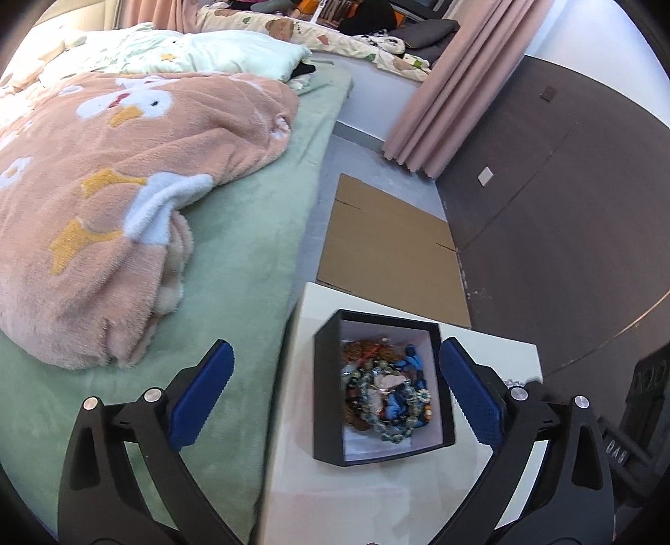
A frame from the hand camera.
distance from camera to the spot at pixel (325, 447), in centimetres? 15.6 centimetres
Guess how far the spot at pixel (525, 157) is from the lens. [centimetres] 87.3 centimetres
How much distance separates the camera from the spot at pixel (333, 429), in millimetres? 152 millimetres
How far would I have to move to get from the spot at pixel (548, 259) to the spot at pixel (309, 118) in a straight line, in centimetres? 89.7 centimetres
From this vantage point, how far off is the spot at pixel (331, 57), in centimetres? 112.6 centimetres
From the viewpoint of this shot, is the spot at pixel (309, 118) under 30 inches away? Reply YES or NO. YES
